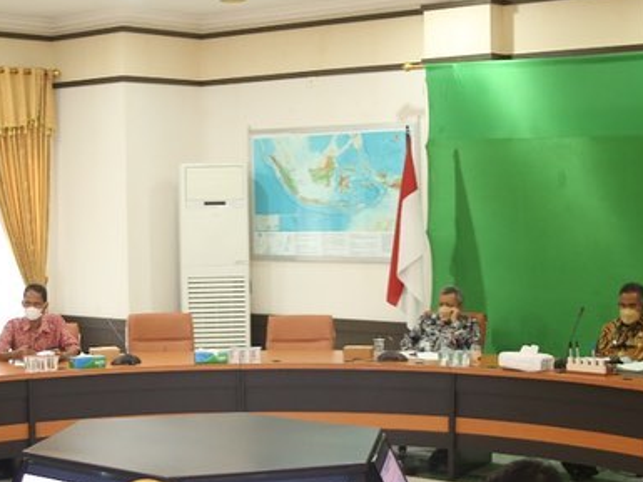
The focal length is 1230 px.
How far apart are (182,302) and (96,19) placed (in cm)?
234

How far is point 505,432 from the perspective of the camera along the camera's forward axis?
7129mm

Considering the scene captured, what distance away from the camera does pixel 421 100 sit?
9.14 m

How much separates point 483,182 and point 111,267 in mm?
3056

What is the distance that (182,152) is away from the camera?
1009 cm

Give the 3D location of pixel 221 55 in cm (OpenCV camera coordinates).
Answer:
(-82, -150, 1012)

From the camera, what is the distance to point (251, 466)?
3739mm

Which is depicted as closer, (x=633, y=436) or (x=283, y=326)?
(x=633, y=436)

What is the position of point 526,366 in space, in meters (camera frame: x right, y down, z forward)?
(1.14, 0.70, 7.04)

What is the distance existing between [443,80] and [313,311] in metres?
2.12

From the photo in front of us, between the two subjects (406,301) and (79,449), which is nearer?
(79,449)

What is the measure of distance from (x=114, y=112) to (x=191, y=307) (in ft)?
5.44

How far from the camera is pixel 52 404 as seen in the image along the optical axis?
279 inches

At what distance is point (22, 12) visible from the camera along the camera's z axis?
31.4 feet

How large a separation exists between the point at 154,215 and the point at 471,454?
356 cm

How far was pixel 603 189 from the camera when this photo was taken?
322 inches

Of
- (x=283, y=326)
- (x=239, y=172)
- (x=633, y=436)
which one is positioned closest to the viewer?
(x=633, y=436)

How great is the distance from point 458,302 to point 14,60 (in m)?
4.30

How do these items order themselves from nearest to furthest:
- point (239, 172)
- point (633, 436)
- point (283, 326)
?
point (633, 436) < point (283, 326) < point (239, 172)

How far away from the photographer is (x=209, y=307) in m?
9.76

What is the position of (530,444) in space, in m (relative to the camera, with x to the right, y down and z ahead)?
(1.16, 1.15, 7.03)

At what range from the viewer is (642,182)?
807cm
